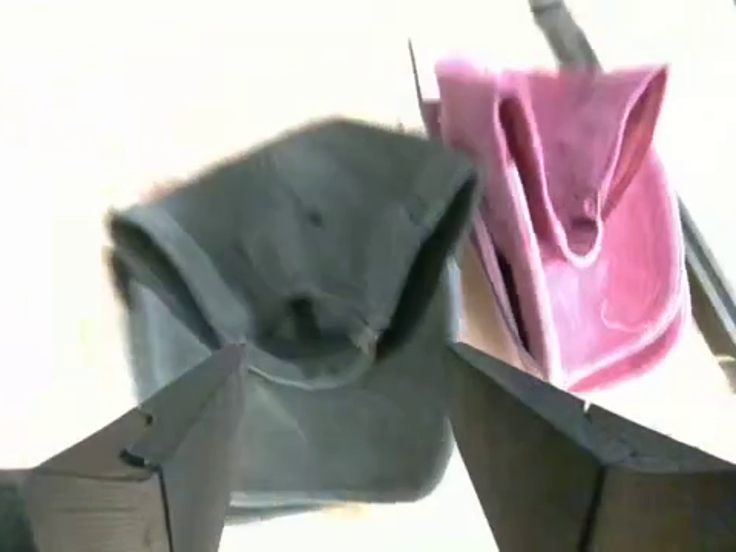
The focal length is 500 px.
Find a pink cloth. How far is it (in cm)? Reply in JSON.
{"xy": [578, 221], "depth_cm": 28.8}
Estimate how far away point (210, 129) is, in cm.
38.1
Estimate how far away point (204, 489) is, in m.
0.074
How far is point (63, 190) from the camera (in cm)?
36.7
